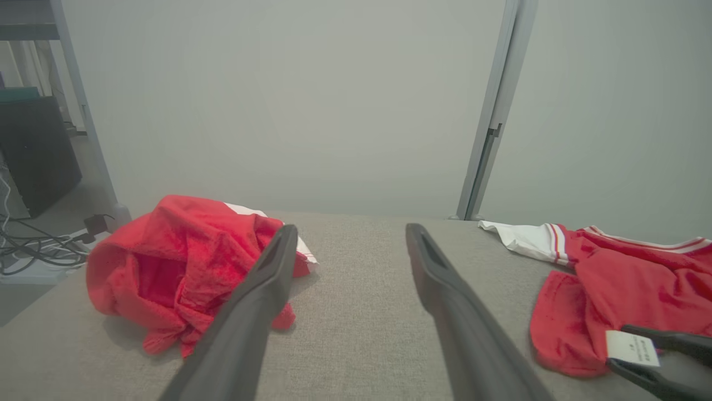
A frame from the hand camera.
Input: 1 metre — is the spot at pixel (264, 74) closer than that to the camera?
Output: yes
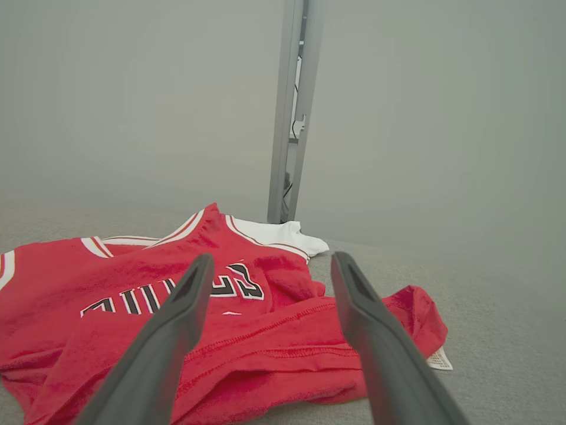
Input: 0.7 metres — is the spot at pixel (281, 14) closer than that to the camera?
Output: yes
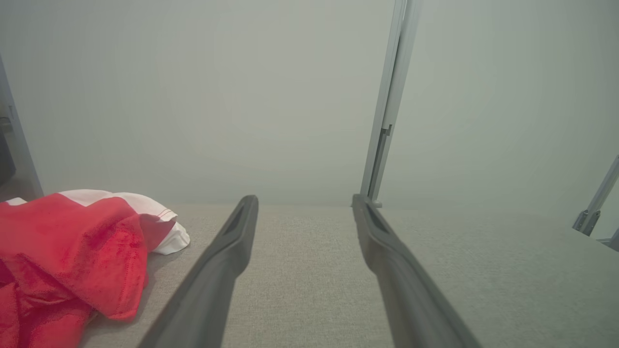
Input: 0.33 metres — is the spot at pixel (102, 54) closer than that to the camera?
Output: no
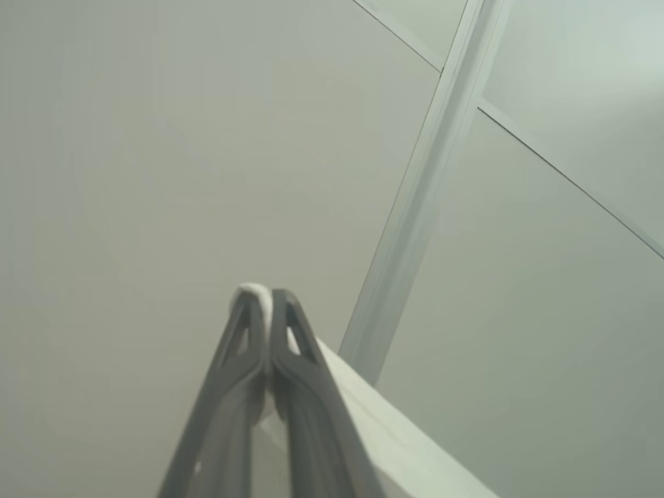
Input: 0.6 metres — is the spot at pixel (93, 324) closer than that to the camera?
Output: yes
